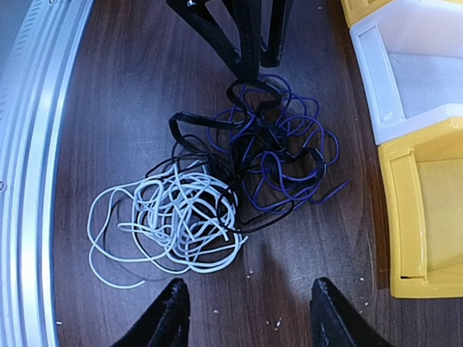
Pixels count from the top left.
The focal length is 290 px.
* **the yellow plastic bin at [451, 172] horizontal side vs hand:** right
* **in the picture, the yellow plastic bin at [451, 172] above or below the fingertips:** above
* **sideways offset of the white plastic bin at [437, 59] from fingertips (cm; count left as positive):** -21.5
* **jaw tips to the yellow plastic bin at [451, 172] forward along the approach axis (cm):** 13.5
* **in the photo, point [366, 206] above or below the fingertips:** above
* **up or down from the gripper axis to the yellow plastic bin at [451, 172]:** down
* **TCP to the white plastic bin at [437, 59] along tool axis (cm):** 22.5
